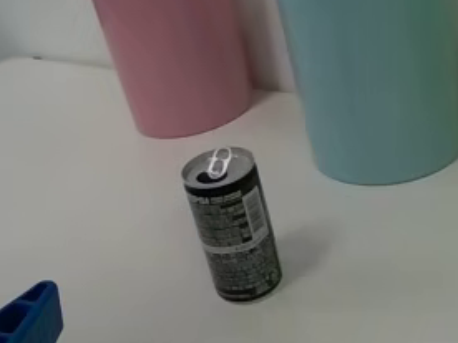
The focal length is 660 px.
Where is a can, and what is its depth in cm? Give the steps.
Pixel: (231, 226)
Opposite edges: (212, 149), (255, 301)
Apparent size = sqrt((255 - 212)^2 + (301 - 149)^2) = 158 px
Real size: about 11.4 cm
Distance from the camera = focal length * real size / apparent size = 660 * 11.4 / 158 = 47.6 cm
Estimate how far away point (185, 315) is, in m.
0.476
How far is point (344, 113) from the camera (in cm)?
56.4
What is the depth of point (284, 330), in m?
0.444
